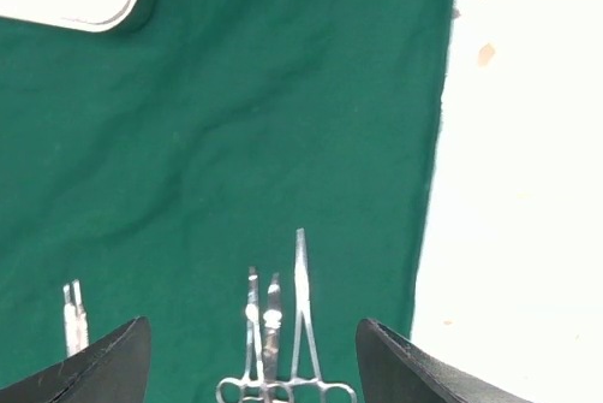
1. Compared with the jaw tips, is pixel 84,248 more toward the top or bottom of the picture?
Top
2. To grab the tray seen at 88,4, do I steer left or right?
Left
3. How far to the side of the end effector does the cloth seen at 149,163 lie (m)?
Left 0.082m
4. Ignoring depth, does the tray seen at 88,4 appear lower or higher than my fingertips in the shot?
Higher
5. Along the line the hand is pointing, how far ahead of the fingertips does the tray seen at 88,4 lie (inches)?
About 11.6in
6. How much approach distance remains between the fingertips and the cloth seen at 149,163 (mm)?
About 218mm
